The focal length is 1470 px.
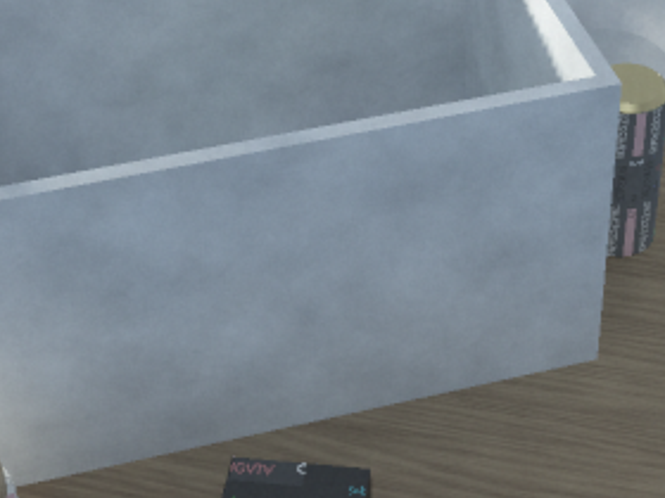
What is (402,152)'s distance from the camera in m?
0.80

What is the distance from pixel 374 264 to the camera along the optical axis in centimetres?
84.8

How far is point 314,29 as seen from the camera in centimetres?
103.3

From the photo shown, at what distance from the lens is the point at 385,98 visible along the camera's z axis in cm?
108.8

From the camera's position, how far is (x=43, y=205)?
765mm

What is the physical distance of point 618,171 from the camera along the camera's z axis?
0.96 metres

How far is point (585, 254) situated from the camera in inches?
34.83

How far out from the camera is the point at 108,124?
104.5cm

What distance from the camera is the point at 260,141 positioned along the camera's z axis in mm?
781
